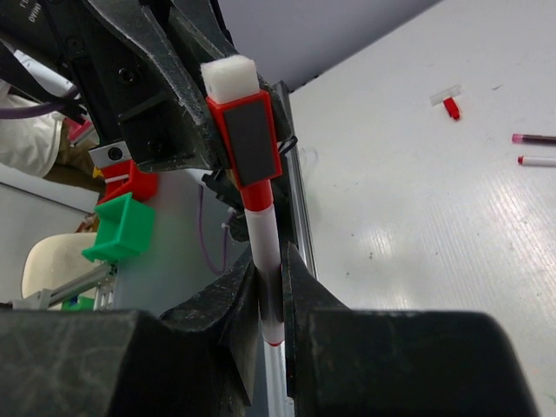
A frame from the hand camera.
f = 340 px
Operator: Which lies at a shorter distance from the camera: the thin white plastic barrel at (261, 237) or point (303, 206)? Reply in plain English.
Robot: Comparing the thin white plastic barrel at (261, 237) with point (303, 206), the nearer to the camera is the thin white plastic barrel at (261, 237).
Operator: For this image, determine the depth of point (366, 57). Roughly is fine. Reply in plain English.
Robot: From the lens, point (366, 57) is about 0.62 meters away.
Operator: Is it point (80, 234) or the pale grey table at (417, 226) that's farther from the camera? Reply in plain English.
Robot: Measured from the camera, the farther of point (80, 234) and the pale grey table at (417, 226) is point (80, 234).
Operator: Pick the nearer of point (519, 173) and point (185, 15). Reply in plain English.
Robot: Between point (519, 173) and point (185, 15), the one more in the foreground is point (185, 15).
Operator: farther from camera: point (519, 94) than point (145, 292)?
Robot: No
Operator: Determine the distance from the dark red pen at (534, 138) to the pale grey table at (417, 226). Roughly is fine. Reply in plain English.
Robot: The distance of the dark red pen at (534, 138) from the pale grey table at (417, 226) is about 0.17 meters.
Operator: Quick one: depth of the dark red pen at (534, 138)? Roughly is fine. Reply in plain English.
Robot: In this image, the depth of the dark red pen at (534, 138) is roughly 0.40 meters.
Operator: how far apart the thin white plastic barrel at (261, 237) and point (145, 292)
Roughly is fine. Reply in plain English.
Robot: A straight line from the thin white plastic barrel at (261, 237) to point (145, 292) would be 0.69 meters long.
